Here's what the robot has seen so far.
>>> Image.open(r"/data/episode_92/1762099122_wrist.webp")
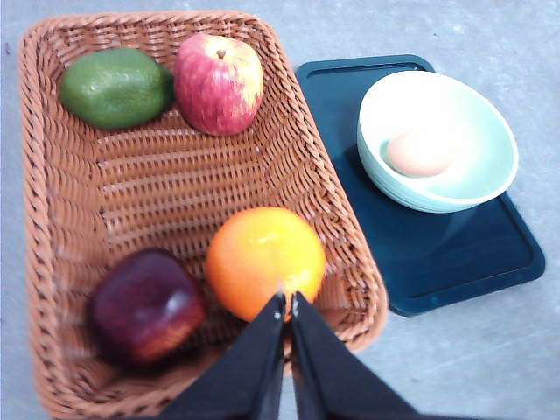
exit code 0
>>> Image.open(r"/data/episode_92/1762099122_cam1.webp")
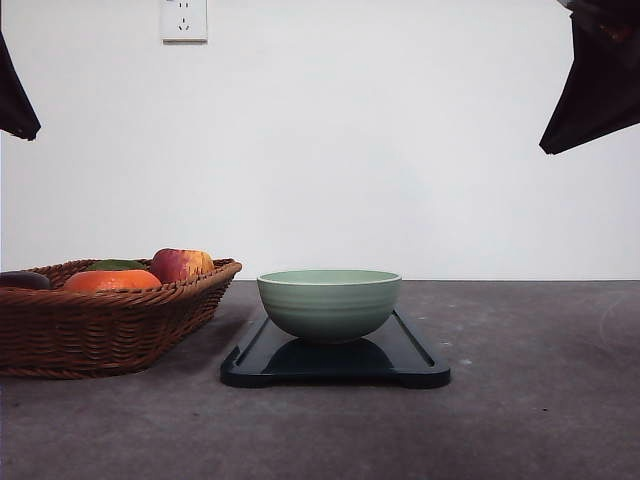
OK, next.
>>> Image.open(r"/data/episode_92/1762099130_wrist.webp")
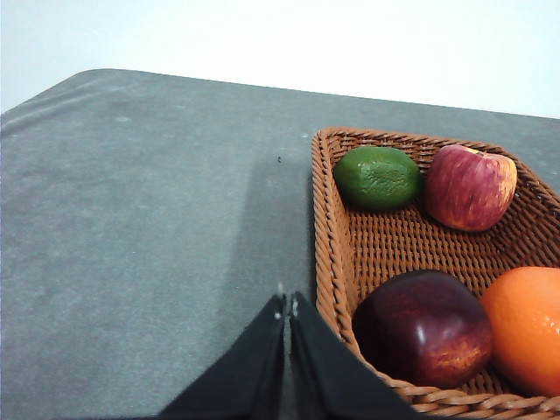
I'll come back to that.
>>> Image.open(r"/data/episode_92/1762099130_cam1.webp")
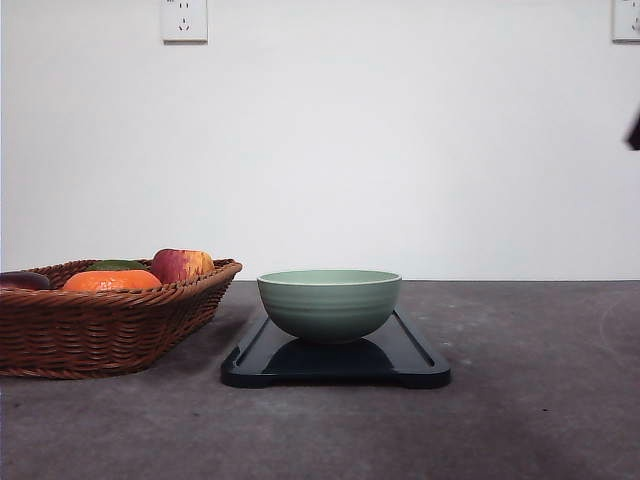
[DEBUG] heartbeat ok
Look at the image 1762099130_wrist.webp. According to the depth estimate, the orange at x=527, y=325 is 8.0 inches from the camera.
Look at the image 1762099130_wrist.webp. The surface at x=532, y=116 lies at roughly 28.4 inches from the camera.
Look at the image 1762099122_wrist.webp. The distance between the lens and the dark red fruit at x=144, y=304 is 8.5 inches.
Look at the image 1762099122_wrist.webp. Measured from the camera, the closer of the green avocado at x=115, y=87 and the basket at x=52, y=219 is the basket.
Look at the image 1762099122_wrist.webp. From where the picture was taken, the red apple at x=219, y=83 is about 11.5 inches away.
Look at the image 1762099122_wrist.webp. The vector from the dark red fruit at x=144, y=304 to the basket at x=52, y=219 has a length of 3.2 inches.
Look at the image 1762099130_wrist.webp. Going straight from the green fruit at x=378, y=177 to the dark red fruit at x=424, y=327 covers 6.8 inches.
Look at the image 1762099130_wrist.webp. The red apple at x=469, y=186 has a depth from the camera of 12.6 inches.
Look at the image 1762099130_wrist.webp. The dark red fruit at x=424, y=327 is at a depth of 7.5 inches.
